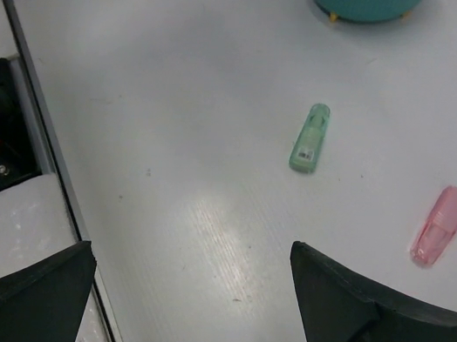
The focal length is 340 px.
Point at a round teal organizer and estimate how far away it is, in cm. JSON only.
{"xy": [363, 16], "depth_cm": 40.7}
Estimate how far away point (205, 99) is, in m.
0.405
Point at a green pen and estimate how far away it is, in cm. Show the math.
Location: (306, 150)
Edge pixels: (300, 134), (323, 141)
Apparent span = sqrt((323 - 300)^2 + (141 - 134)^2) = 24 px
Physical span ≈ 2.5 cm
Depth = focal length * physical span / apparent span = 340 * 2.5 / 24 = 35.4 cm
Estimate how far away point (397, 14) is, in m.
0.405
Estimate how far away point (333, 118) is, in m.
0.379
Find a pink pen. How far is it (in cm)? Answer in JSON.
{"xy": [453, 204], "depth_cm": 31.6}
